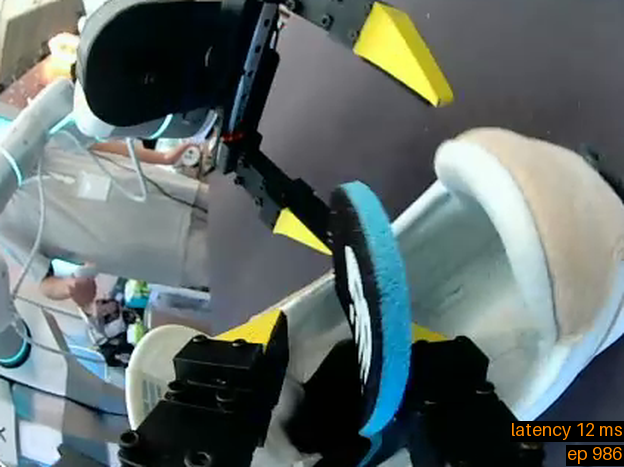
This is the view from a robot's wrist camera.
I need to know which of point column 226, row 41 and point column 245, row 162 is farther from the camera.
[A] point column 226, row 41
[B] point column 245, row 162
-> B
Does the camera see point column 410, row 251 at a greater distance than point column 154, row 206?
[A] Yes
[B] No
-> B
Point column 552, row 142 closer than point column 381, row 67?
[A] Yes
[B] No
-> B
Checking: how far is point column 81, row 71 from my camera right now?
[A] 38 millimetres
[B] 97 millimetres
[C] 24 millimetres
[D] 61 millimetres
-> B
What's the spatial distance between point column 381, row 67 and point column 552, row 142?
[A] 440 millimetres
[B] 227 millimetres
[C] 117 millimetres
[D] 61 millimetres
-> C
